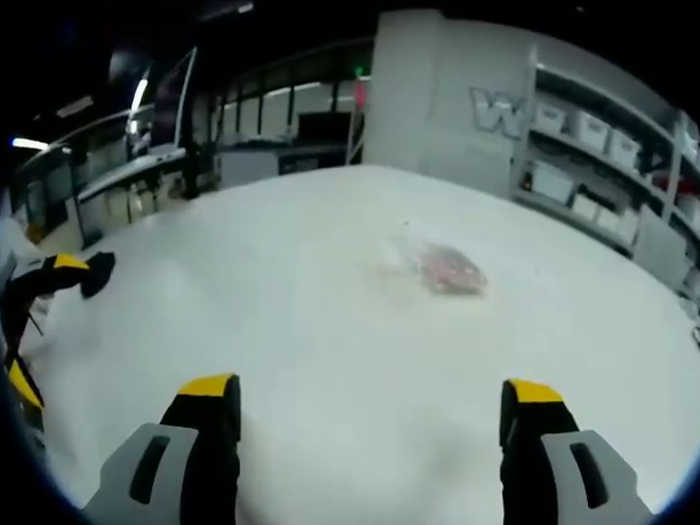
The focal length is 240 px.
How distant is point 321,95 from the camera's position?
241.9 cm

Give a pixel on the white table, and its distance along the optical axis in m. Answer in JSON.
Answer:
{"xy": [327, 328], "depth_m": 0.174}

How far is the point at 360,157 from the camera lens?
2188mm

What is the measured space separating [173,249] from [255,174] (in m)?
1.469

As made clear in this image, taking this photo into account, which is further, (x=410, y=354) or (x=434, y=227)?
(x=434, y=227)

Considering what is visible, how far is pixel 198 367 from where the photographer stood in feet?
0.420

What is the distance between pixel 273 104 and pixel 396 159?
2153 millimetres

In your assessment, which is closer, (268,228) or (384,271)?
(384,271)

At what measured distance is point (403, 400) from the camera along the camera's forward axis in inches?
4.88

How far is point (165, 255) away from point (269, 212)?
0.188 m

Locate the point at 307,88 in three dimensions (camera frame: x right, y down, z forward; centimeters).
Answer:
(-58.3, -223.0, 245.9)

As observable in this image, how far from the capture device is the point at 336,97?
92.30 inches

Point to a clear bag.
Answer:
[439,268]

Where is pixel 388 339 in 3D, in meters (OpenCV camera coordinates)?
(0.028, 0.056, 0.168)

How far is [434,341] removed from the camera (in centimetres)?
16.7

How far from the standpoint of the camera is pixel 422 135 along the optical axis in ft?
5.906

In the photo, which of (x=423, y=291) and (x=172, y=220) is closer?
(x=423, y=291)

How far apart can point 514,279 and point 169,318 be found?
1.228ft

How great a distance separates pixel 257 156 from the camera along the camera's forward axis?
1461 mm
